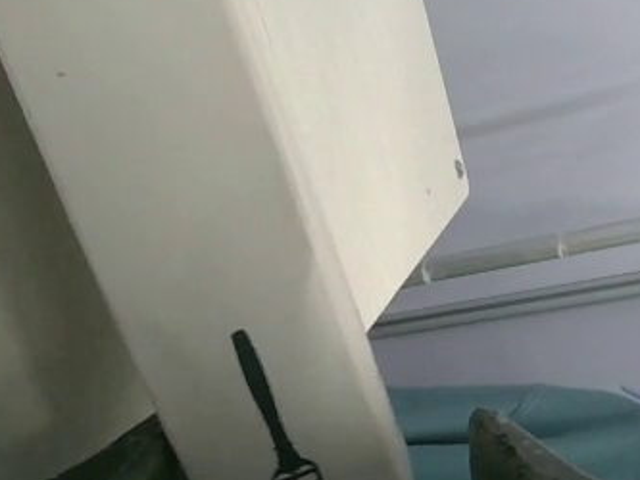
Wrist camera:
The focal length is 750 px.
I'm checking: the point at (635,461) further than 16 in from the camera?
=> yep
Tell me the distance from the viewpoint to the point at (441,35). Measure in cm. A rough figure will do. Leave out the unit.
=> 59
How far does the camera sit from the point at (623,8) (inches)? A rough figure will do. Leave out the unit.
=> 22
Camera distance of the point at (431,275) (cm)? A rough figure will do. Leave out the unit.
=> 67
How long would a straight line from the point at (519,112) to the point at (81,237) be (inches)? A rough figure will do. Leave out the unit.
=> 24
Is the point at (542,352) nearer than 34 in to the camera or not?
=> nope
